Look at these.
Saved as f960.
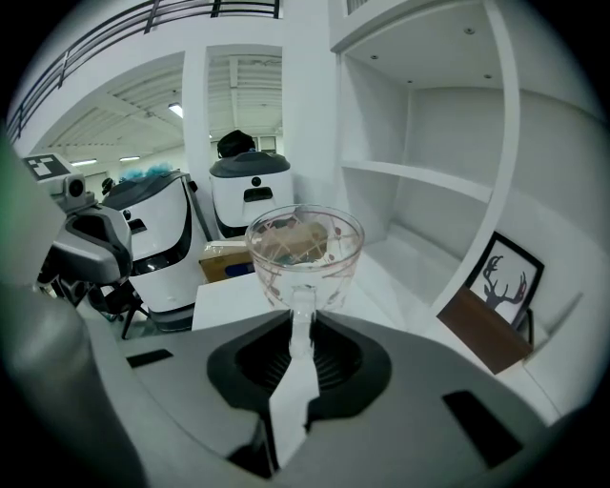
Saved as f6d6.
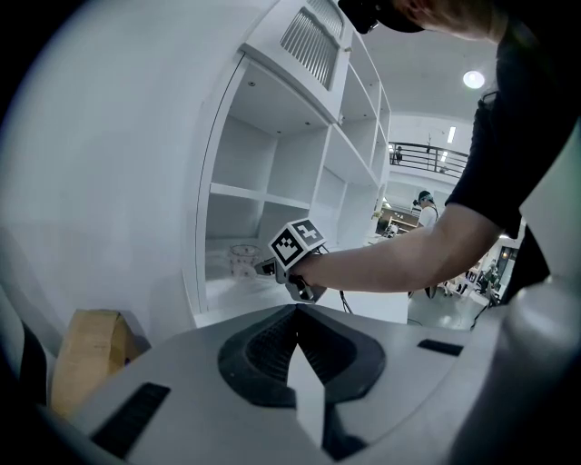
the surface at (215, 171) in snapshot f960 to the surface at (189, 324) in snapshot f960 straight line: 104.9cm
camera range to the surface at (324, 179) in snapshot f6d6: 78.3cm
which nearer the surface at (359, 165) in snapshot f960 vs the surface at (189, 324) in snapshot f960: the surface at (359, 165) in snapshot f960
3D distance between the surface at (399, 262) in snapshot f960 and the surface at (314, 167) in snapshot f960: 73.8cm
